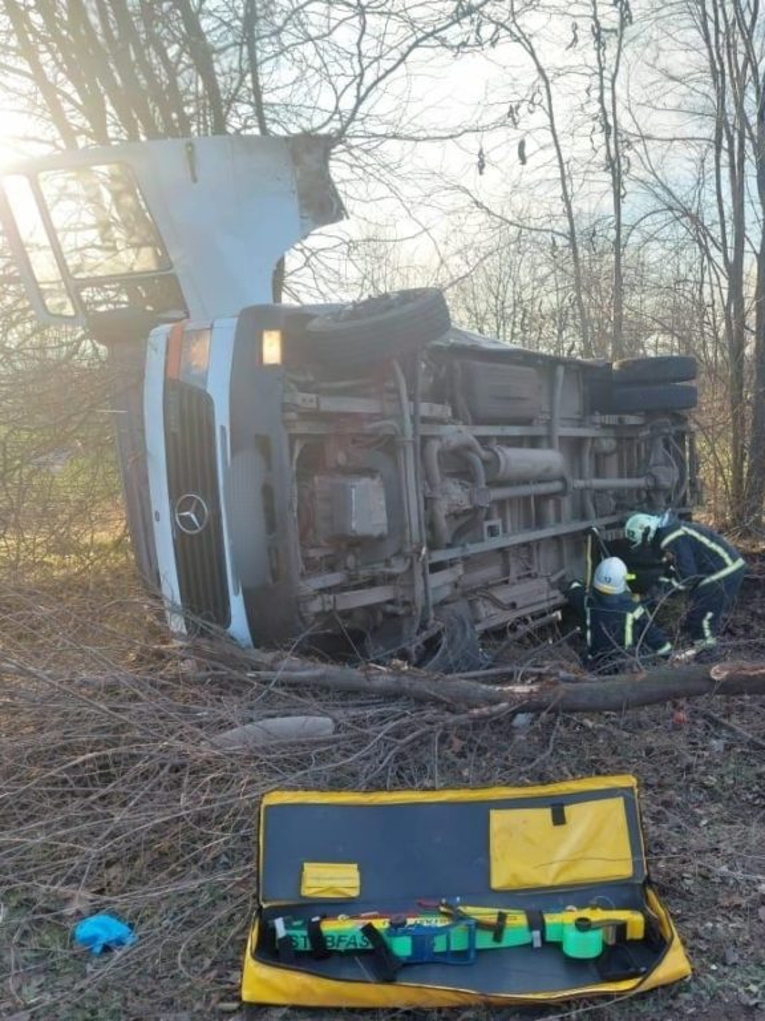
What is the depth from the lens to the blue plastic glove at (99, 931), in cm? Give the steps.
Edges: (71, 934), (135, 934)
Actual span parallel to the image plane ≈ 18.6 cm
Span in pixels = 135 - 71 = 64 px
Focal length ≈ 860 px
Distance = focal length · actual span / span in pixels = 860 · 18.6 / 64 = 249.9 cm
